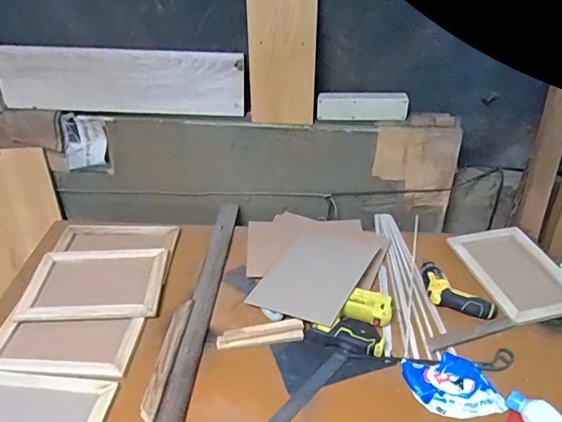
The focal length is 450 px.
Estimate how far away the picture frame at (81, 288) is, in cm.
104.5
